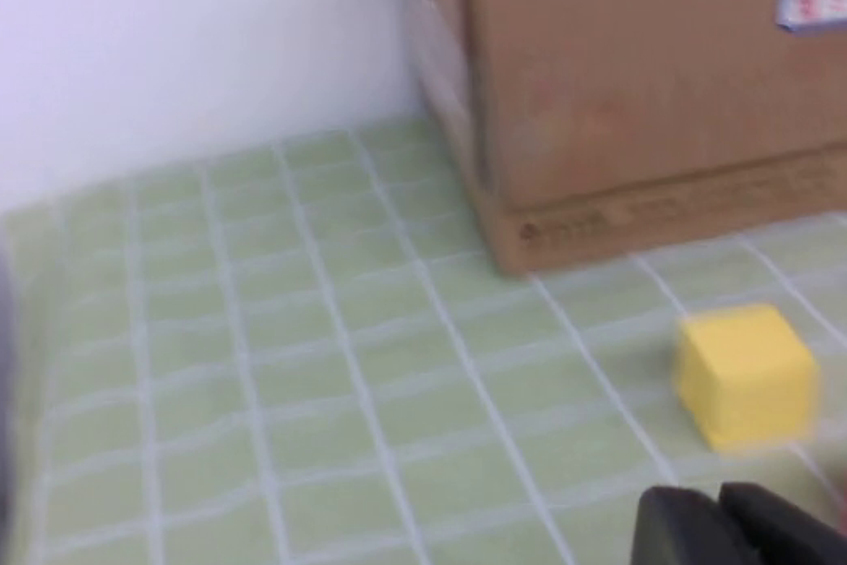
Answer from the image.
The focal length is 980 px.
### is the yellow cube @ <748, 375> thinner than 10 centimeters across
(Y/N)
Y

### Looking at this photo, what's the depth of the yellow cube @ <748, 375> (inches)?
13.5 inches

